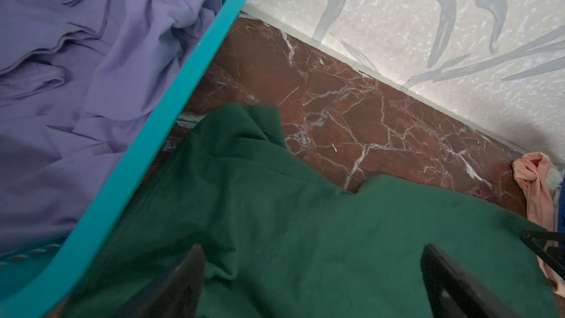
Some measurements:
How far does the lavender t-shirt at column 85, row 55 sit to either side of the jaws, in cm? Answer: 22.4 cm left
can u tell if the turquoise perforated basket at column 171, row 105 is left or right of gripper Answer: left
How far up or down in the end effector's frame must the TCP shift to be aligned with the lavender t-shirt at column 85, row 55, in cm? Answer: 5.3 cm up
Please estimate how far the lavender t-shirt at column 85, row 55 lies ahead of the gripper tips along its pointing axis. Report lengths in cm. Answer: about 16.9 cm
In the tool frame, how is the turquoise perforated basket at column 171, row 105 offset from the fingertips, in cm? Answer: 9.1 cm left, 3.8 cm up and 7.5 cm forward
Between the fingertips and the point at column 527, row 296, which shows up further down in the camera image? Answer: the point at column 527, row 296
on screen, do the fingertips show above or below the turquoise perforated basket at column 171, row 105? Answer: below
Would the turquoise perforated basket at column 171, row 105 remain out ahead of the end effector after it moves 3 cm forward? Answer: yes
